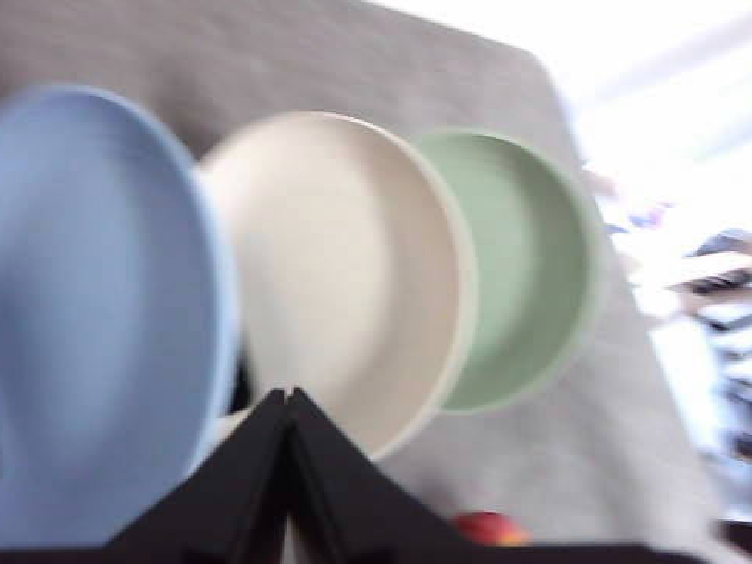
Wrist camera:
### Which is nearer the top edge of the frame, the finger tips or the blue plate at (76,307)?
The blue plate at (76,307).

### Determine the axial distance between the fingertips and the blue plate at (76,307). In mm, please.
185mm.

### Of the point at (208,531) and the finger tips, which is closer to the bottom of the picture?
The point at (208,531).

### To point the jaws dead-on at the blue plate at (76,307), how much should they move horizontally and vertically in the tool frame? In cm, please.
Left 9.6cm; down 5.5cm.

